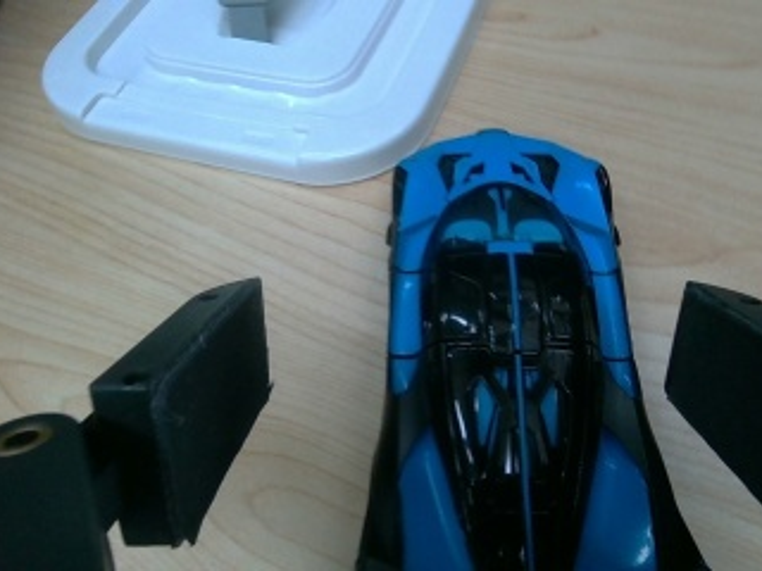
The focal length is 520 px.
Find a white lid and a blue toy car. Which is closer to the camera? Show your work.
White lid: at (305, 108), depth ~ 20.1 cm
Blue toy car: at (520, 481), depth ~ 10.9 cm
Depths: 10.9 < 20.1
Closer to the camera: blue toy car
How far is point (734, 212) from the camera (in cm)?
17.7
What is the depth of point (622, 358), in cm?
12.6
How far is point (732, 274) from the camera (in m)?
0.165
